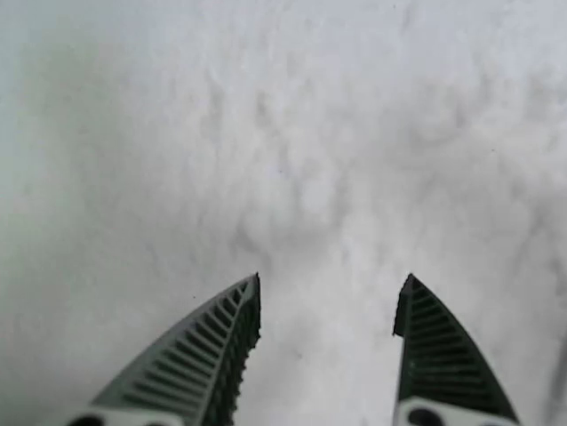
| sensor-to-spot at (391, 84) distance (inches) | 6 |
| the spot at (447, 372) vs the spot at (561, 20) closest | spot at (447, 372) |
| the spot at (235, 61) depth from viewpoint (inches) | 6 |
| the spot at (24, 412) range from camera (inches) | 6 |
